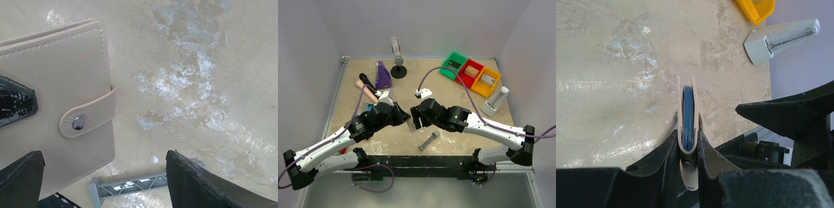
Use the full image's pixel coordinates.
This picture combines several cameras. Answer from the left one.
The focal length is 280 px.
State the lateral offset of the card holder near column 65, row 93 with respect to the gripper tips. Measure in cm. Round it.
2 centimetres left
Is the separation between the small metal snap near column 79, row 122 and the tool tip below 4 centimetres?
yes
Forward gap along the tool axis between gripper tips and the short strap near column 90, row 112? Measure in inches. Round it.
1 inch
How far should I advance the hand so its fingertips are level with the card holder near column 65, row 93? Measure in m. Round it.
0.03 metres
